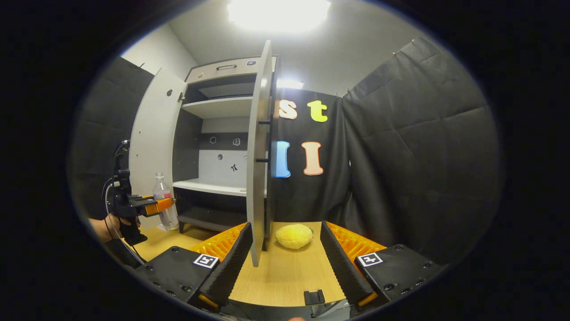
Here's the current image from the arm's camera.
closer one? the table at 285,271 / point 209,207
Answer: The table at 285,271
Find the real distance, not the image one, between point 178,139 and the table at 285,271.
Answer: About 914 mm
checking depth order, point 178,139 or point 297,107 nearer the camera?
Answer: Point 178,139
